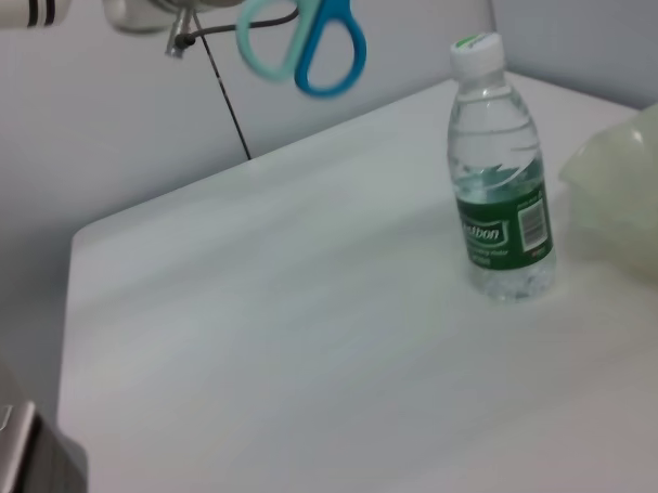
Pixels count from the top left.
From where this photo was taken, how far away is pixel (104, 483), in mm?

About 430 mm

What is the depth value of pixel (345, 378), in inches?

About 17.6 in

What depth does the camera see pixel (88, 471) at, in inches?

About 17.5 in

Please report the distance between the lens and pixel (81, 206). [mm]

About 838 mm

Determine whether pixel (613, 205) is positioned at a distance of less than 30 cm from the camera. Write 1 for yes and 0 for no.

0

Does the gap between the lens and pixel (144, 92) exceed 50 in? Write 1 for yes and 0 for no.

0

